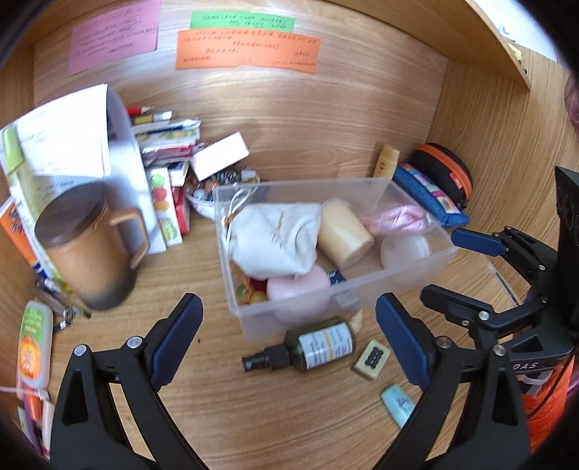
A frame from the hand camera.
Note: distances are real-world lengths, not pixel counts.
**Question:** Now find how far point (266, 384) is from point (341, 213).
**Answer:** 19.7 centimetres

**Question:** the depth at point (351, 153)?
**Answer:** 41.1 centimetres

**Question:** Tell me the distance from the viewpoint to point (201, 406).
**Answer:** 13.8 centimetres

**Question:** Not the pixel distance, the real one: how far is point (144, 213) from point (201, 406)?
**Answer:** 20.9 centimetres

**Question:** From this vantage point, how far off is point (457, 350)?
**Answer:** 5.8 centimetres

